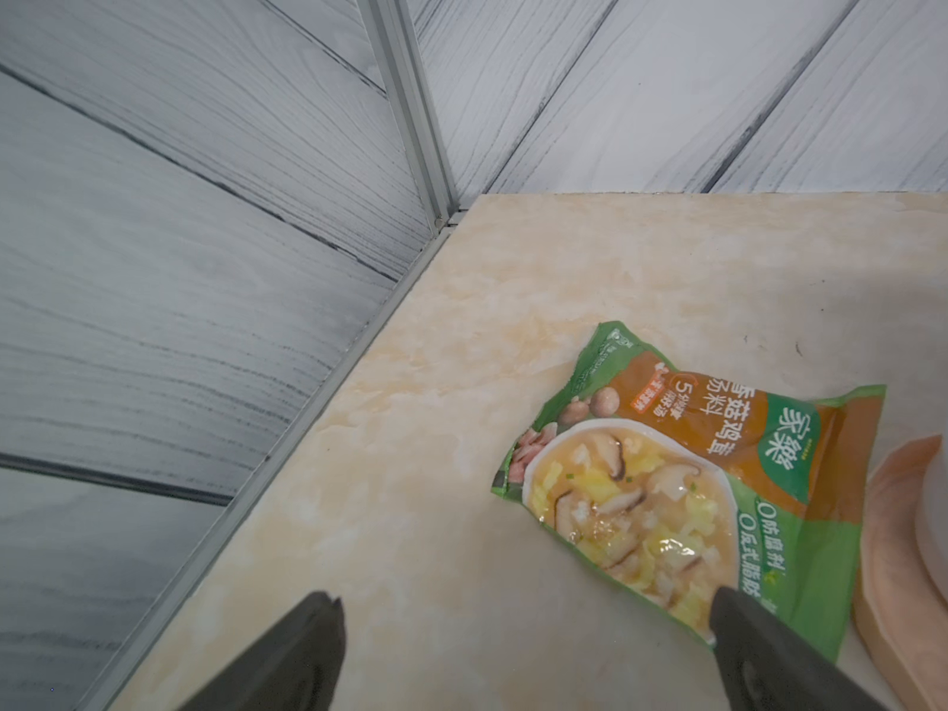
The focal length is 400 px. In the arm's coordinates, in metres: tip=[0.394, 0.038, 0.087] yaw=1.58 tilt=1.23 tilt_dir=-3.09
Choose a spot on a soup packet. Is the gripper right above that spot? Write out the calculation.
Soup packet: at (692, 477)
Going straight down, the gripper lands at: (542, 669)
Gap right in the picture ≈ 0.072 m
Gap up in the picture ≈ 0.060 m
Picture right, in the arm's axes = (cos(yaw), sin(yaw)) = (cos(1.58), sin(1.58)) = (-0.009, 1.000)
Picture up, in the arm's axes = (-sin(yaw), cos(yaw)) = (-1.000, -0.009)
Move = gap right × picture right + gap up × picture up = 0.072 × (-0.009, 1.000) + 0.060 × (-1.000, -0.009) = (-0.061, 0.071) m
Target = tip + move = (0.394, 0.038) + (-0.061, 0.071) = (0.333, 0.109) m
Distance to move = √((-0.061)² + 0.071²) = 0.094 m
Lined up (within 0.02 m)? 0.094 ≥ 0.02, so no
